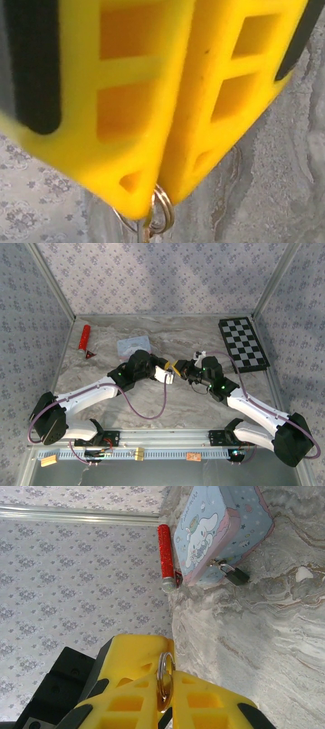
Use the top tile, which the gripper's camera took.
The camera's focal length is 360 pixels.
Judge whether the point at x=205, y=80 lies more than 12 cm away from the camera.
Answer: No.
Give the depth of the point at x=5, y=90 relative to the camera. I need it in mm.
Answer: In this image, the depth of the point at x=5, y=90 is roughly 41 mm.
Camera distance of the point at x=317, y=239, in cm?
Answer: The range from the camera to the point at x=317, y=239 is 26.5 cm.
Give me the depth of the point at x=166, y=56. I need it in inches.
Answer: Seen from the camera, the point at x=166, y=56 lies at a depth of 2.0 in.
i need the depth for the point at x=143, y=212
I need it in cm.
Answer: The estimated depth of the point at x=143, y=212 from the camera is 7.0 cm.
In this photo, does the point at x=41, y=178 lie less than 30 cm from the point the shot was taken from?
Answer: No.
